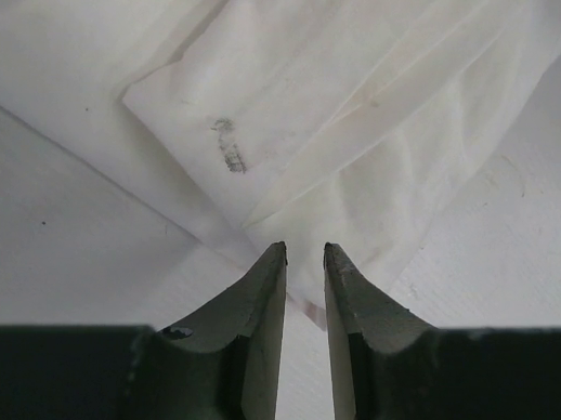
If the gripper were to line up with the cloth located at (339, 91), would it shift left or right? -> Right.
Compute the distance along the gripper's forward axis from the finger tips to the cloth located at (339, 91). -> About 4 centimetres.
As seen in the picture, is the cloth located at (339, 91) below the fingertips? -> No.
